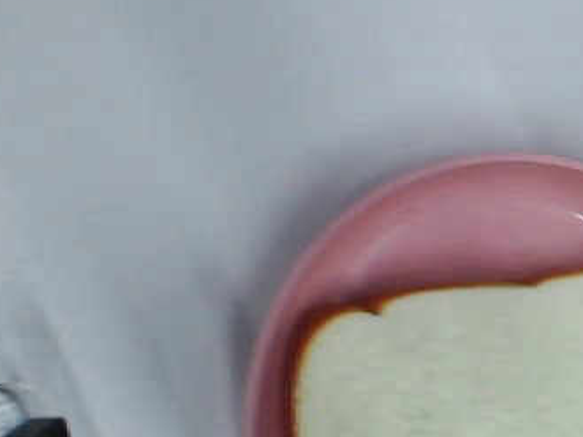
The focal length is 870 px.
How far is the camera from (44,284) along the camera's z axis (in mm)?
320

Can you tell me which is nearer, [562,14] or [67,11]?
[67,11]

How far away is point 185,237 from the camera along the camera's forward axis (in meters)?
0.328

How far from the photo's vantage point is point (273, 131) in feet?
1.105

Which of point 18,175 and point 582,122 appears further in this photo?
point 582,122

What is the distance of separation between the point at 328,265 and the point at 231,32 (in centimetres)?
9.9

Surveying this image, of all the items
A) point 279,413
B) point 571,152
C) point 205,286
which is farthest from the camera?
point 571,152

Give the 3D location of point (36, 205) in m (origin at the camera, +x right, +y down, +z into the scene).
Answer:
(-0.092, -0.005, 0.323)

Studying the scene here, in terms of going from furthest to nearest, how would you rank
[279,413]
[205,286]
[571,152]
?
1. [571,152]
2. [205,286]
3. [279,413]

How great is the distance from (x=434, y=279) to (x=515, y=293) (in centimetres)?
3.3

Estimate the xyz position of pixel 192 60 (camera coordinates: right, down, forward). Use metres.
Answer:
(-0.037, -0.060, 0.336)

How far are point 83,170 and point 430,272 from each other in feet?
0.443

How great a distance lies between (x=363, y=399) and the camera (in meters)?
0.301

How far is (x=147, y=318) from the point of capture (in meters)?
0.322

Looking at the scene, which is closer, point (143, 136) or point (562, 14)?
point (143, 136)

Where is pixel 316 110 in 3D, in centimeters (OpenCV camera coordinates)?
(1.0, -4.2, 34.0)

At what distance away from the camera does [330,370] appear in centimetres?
30.1

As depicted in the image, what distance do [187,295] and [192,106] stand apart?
0.234 feet

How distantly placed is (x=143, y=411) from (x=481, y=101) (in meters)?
0.178

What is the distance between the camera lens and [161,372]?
0.320 m

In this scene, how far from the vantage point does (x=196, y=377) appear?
32.1 centimetres

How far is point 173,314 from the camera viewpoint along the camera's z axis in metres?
0.323

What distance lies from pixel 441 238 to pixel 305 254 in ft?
0.202
